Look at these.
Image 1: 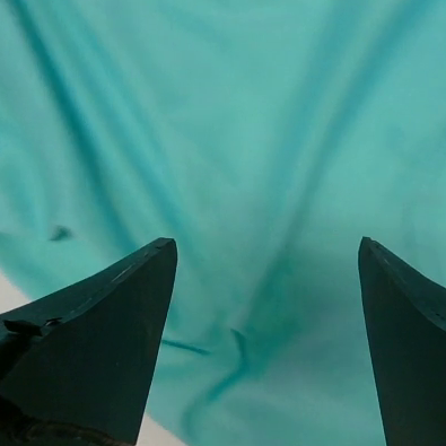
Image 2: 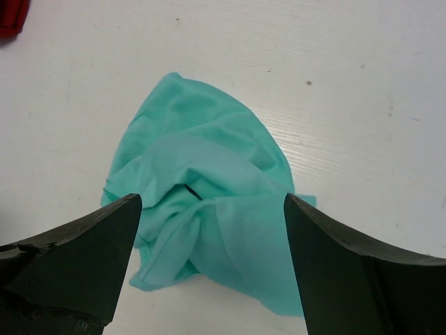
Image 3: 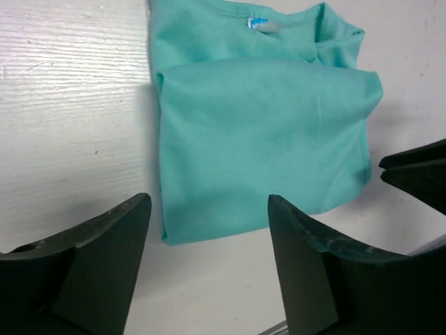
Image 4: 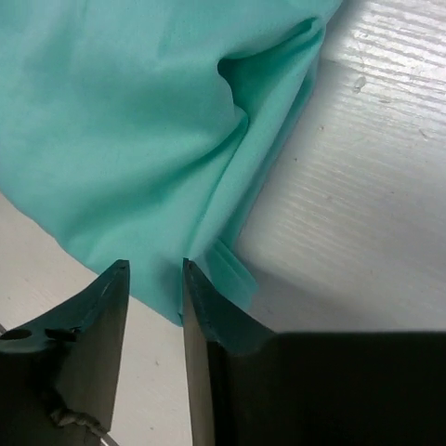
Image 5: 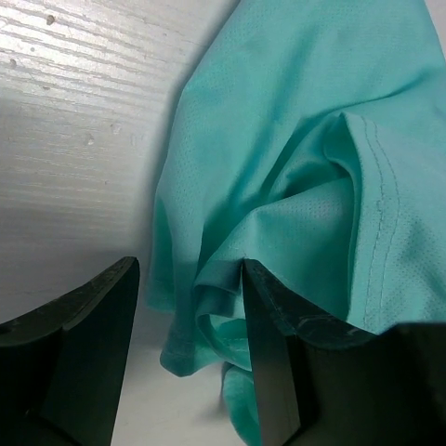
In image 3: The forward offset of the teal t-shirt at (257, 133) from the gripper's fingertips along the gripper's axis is 3.9 inches.
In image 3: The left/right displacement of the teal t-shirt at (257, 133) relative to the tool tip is 1.6 inches to the right.
